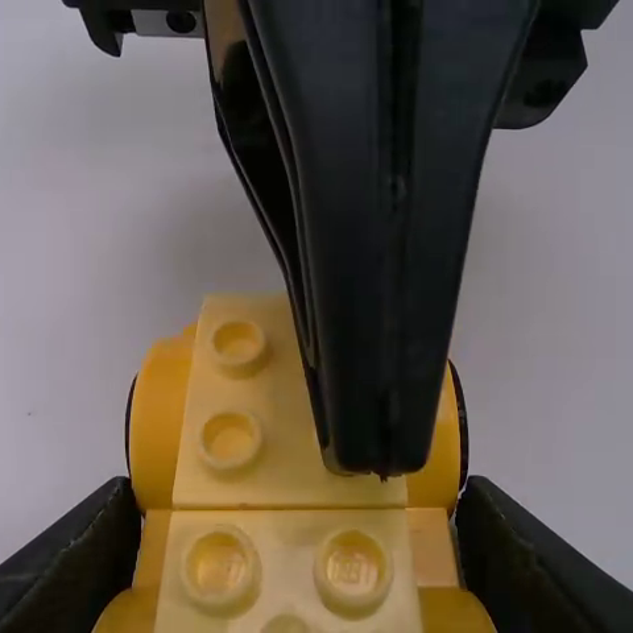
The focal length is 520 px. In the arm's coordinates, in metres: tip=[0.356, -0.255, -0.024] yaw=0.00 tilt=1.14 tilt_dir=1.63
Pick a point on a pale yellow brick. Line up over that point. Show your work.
Pale yellow brick: pixel (259, 450)
Where the gripper would land: (292, 508)
Gap right in the image ≈ -0.001 m
Gap up in the image ≈ -0.002 m
Image right, in the arm's axes = (cos(yaw), sin(yaw)) = (cos(0.00), sin(0.00)) = (1.000, 0.000)
Image up, in the arm's axes = (-sin(yaw), cos(yaw)) = (0.000, 1.000)
Move = gap right × image right + gap up × image up = -0.001 × (1.000, 0.000) + (-0.002) × (0.000, 1.000) = (-0.001, -0.002) m
New position = tip + move = (0.356, -0.255) + (-0.001, -0.002) = (0.355, -0.257) m
Length of the move = √((-0.001)² + (-0.002)²) = 0.002 m
Lined up already (within 0.02 m)? 0.002 < 0.02, so yes
